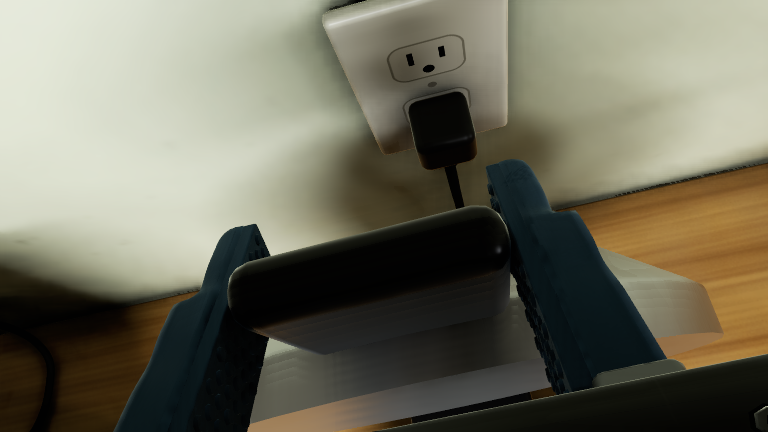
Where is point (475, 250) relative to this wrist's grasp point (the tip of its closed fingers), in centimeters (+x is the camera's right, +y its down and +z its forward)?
(1.9, 0.4, -4.3)

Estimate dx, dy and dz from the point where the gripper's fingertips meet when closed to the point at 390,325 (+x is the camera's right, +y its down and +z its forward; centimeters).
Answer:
(0.3, 2.4, -1.3)

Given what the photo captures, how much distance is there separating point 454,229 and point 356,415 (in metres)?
0.146

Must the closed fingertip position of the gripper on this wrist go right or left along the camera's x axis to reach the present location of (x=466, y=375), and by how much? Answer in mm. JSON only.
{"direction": "right", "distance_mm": 25}

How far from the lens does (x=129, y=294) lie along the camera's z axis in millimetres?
505

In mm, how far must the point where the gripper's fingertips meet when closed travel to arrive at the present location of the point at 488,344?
43

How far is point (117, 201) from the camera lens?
0.340m

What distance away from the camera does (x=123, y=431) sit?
98 millimetres

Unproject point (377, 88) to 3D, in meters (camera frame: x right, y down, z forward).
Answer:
(-0.003, -0.057, 0.257)

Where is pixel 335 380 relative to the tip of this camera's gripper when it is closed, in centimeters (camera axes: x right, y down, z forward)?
(-1.2, 4.3, 0.5)

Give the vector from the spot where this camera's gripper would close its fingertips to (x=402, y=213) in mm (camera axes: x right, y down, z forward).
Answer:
(15, -4, 280)

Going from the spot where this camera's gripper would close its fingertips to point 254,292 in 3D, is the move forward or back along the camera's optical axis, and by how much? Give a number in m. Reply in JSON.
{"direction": "back", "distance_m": 0.038}

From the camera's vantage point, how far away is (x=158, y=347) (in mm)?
116

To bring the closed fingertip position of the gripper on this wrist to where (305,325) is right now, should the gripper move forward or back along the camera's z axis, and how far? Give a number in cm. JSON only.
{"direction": "back", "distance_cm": 3.1}

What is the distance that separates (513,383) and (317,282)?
0.493ft

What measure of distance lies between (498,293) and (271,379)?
76 millimetres

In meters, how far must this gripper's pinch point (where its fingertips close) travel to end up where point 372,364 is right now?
0.038

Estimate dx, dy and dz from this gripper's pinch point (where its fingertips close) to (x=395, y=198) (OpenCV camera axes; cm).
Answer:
(1.0, -1.5, 25.1)

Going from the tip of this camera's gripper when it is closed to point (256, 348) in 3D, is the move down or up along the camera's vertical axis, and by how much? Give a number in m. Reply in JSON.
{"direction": "down", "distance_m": 0.027}

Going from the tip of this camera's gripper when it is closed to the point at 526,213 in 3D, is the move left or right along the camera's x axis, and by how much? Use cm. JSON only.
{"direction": "right", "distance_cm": 3.1}
